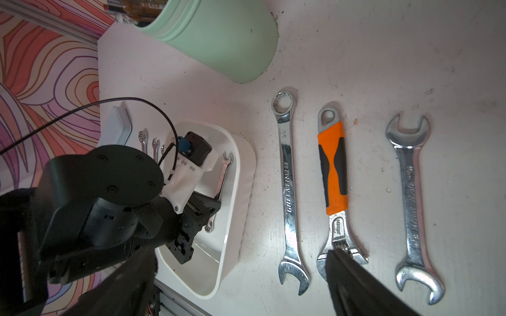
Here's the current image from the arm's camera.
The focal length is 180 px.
the orange-handled wrench seen at (331, 133) lateral displacement from the jaws ... right: 10.1 centimetres
end effector aim correction toward the open-ended wrench seen at (290, 266) ... right: 6.2 centimetres, down: 15.2 centimetres
TCP to the open-ended wrench seen at (290, 266) along tool axis ... 9.8 centimetres
the orange-handled wrench seen at (331, 133) vertical displacement from end effector boresight, wrist camera ... up: 1.7 centimetres
